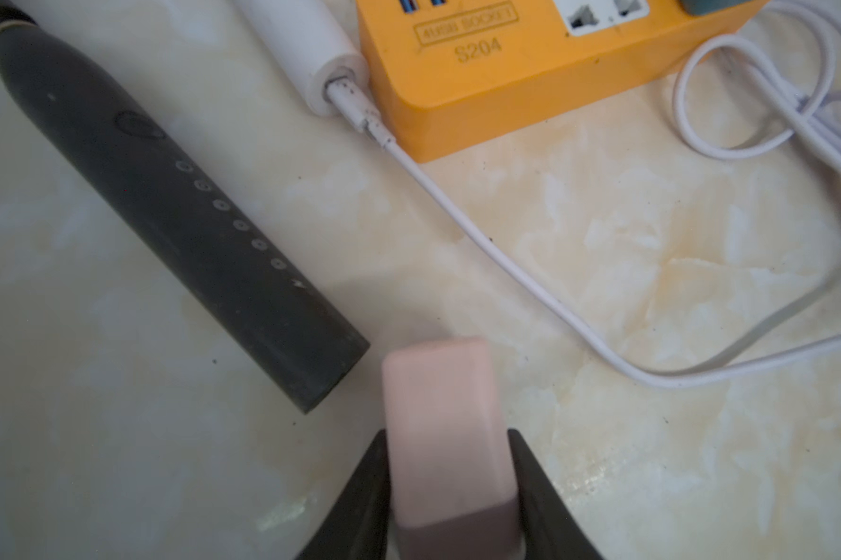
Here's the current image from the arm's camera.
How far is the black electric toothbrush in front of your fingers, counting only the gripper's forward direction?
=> 22 millimetres
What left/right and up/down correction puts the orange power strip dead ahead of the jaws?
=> 12 millimetres to the right and 93 millimetres up
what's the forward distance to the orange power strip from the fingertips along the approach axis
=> 48 millimetres
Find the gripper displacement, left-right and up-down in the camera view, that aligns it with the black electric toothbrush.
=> 75 millimetres to the left and 65 millimetres up
